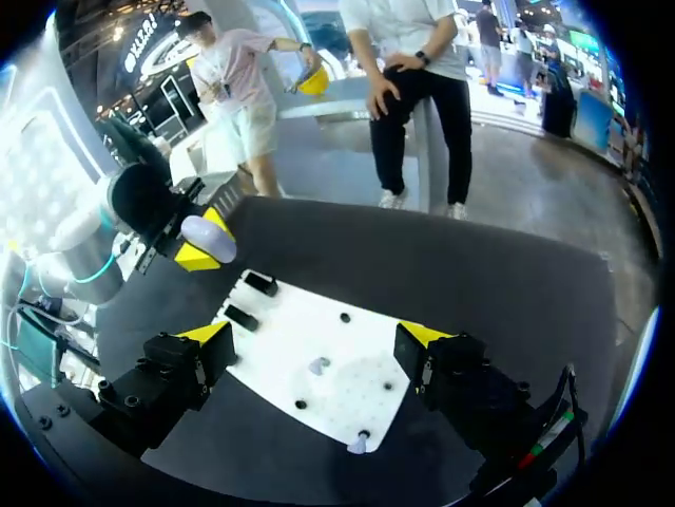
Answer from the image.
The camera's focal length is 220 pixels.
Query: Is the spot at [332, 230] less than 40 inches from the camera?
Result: yes
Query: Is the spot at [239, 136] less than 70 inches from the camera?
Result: yes
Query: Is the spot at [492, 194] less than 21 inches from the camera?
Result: no
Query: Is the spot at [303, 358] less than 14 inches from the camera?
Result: yes
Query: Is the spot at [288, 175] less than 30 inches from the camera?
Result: no
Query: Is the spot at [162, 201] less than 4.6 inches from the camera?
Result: no
